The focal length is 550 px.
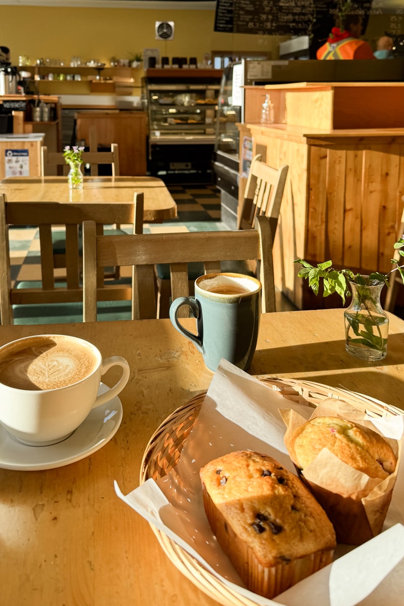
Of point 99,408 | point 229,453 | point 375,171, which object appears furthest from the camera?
point 375,171

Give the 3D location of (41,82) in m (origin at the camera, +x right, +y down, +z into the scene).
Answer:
(-3.47, -4.78, 11.98)

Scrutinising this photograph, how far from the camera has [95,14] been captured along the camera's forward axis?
38.8 feet

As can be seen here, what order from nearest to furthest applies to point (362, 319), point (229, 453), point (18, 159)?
point (229, 453), point (362, 319), point (18, 159)

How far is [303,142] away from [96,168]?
1489 mm

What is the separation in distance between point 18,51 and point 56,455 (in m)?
13.1

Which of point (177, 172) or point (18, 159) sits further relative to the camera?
point (177, 172)

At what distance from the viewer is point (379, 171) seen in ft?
10.2

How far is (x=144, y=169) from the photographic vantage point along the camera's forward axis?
333 inches

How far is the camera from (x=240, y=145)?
472 cm

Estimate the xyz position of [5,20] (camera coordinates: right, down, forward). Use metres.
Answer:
(-4.12, -5.93, 11.65)

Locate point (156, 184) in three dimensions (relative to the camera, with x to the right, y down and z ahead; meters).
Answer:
(-0.26, -0.69, 3.23)

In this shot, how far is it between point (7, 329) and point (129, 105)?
11.9 m

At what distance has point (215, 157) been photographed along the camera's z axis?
5738 millimetres

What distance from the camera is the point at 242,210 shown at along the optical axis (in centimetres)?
267

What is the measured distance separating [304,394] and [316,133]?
2.55m

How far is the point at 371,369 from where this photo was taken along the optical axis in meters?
0.90

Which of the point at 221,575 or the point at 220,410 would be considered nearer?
the point at 221,575

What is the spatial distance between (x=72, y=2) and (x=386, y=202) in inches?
426

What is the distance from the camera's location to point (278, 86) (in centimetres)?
378

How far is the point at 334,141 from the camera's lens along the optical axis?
3.01m

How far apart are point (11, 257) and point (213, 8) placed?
31.3 ft

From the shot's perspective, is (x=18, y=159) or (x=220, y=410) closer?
(x=220, y=410)
